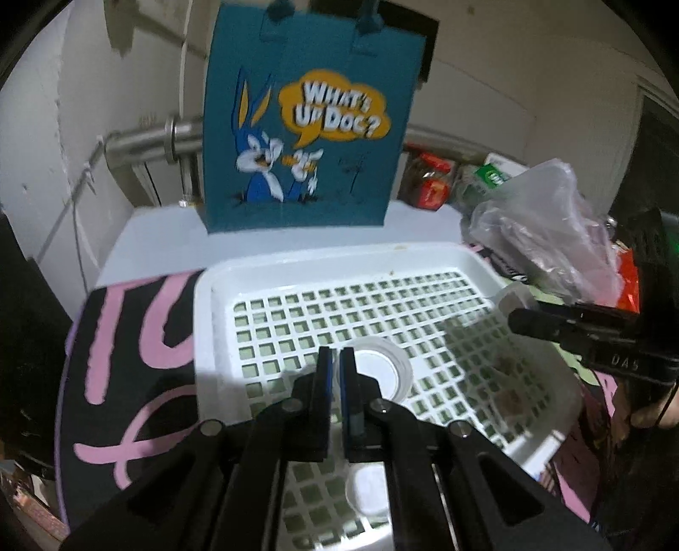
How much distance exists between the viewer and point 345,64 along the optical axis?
234 mm

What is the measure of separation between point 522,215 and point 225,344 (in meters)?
0.466

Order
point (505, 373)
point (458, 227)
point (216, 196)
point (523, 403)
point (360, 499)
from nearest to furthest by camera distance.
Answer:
point (360, 499) → point (523, 403) → point (505, 373) → point (216, 196) → point (458, 227)

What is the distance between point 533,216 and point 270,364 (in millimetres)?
441

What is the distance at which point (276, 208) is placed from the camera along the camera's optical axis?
335 mm

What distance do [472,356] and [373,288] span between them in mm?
121

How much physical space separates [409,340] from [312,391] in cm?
14.9

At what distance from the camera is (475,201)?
0.457m

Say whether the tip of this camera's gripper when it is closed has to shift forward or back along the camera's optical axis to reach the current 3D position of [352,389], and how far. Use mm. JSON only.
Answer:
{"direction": "back", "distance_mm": 38}

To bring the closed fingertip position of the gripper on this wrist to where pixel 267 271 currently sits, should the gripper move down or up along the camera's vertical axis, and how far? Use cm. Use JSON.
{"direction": "up", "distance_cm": 4.8}

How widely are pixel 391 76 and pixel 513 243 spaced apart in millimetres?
312

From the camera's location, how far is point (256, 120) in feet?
0.827

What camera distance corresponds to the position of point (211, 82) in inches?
7.55

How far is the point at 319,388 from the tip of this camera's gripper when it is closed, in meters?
0.039

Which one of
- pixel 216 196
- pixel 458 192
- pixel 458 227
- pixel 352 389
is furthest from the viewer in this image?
pixel 458 192

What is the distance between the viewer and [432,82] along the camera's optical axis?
4.205 ft

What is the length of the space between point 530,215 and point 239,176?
1.475ft

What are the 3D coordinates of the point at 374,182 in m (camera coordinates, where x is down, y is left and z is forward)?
(-0.151, -0.056, 0.355)

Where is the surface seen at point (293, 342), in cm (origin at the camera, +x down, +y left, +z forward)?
(4.5, 3.4, 20.2)

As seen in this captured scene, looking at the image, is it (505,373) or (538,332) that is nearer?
(538,332)

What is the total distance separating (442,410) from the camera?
0.174 m

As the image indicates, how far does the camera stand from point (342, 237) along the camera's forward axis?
13.99 inches

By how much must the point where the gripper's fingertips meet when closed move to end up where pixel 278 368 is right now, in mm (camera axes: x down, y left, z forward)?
(26, 42, 52)

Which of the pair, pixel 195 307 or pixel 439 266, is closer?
pixel 195 307

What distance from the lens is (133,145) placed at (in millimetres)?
259

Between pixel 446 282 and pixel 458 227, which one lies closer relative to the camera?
pixel 446 282

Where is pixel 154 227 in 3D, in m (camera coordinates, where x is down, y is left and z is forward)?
(-0.087, 0.266, 0.308)
